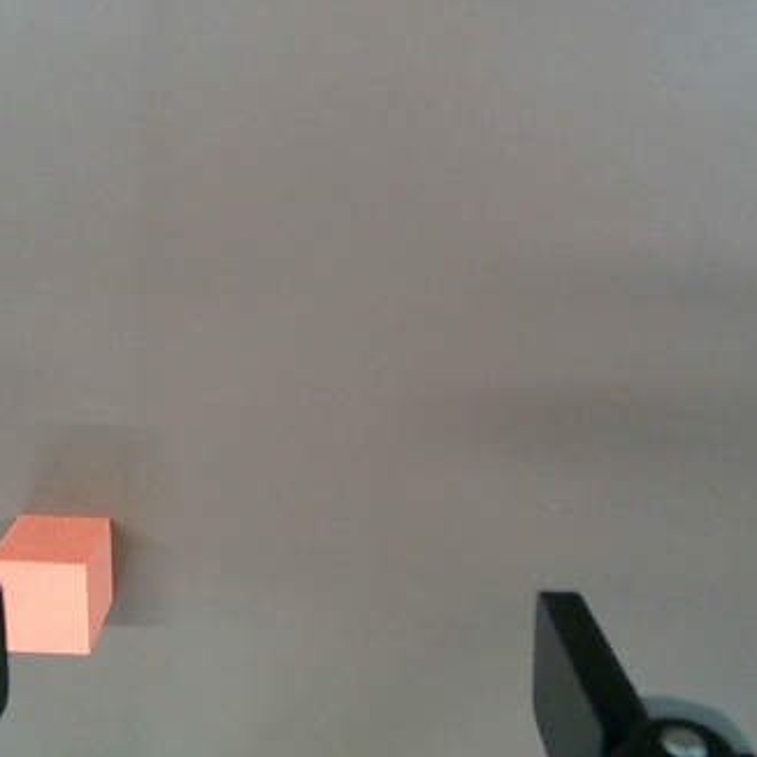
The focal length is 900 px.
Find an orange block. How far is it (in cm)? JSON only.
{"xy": [49, 560], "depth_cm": 54.6}
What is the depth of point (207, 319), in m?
0.56
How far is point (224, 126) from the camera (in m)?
0.53
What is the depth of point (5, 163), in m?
0.54
